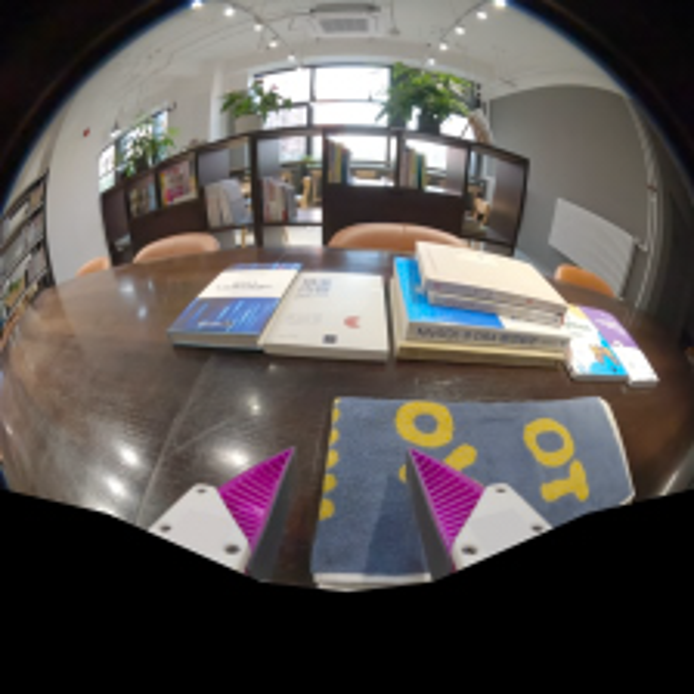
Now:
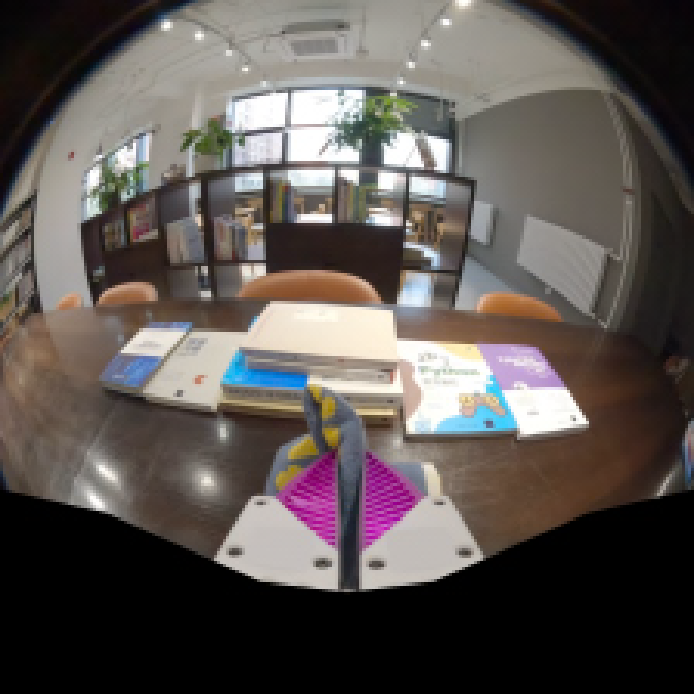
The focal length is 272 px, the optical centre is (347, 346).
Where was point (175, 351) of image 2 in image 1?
[290, 293]
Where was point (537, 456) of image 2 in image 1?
[639, 399]
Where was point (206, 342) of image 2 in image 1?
[330, 283]
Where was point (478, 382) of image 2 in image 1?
[593, 337]
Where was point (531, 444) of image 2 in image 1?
[634, 390]
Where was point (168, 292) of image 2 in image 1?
hidden
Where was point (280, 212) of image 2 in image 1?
[338, 172]
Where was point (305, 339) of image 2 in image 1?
[487, 277]
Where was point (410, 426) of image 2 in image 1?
[575, 367]
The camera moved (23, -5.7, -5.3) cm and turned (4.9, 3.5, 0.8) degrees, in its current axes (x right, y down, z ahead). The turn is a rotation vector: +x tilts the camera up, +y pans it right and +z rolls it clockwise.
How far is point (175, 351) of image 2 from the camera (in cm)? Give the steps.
Same point in image 1: (290, 293)
Lens distortion: too large to triangulate
Estimated depth ≈ 46.6 cm
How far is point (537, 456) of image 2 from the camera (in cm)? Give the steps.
Same point in image 1: (639, 399)
Lens distortion: too large to triangulate
Estimated depth ≈ 30.9 cm
